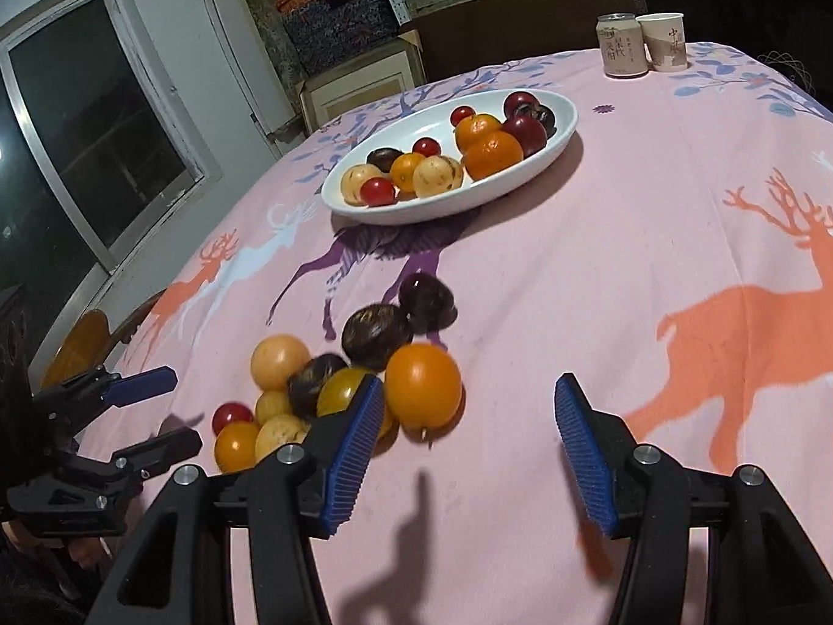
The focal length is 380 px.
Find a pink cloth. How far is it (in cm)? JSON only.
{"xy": [602, 271], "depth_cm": 20.4}
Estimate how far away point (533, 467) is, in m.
0.140
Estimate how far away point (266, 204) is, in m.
0.470
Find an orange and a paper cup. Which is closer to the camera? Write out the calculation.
Orange: at (497, 150), depth: about 26.5 cm
Paper cup: at (663, 32), depth: about 37.2 cm
Depths: 26.5 < 37.2
Closer: orange
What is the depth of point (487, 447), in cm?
15.4
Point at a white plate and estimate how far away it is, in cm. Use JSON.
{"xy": [429, 122], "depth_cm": 43.1}
